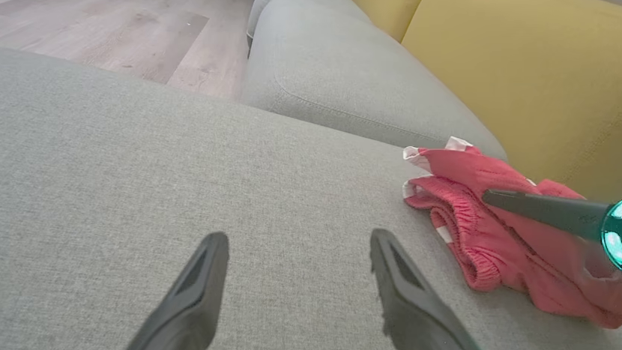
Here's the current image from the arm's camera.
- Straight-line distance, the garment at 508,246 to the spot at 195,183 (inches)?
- 9.6 in
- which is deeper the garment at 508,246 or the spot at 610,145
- the spot at 610,145
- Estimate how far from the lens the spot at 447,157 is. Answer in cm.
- 30.5 cm
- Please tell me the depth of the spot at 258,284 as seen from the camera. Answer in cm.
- 21.9 cm
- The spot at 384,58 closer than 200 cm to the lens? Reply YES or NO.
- YES
